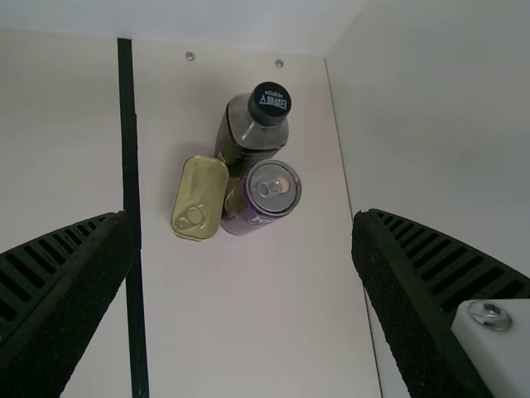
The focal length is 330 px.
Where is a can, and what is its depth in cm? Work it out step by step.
Location: (267, 194)
Edges: (239, 180), (277, 218)
Span in the image = √((277 − 239)² + (218 − 180)²) = 54 px
Actual span ≈ 5.1 cm
Distance from the camera = focal length × actual span ÷ span in the image = 330 × 5.1 ÷ 54 = 31.2 cm
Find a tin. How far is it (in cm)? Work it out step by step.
Location: (197, 209)
Edges: (191, 239), (208, 157)
Span in the image = √((208 − 191)² + (239 − 157)²) = 84 px
Actual span ≈ 10.1 cm
Distance from the camera = focal length × actual span ÷ span in the image = 330 × 10.1 ÷ 84 = 39.7 cm
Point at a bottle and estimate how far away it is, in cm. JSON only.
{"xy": [252, 133], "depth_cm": 33.2}
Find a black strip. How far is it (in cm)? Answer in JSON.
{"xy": [127, 112], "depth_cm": 43.0}
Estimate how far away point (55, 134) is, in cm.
39.7
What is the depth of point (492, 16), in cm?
28.6
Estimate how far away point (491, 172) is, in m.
0.29
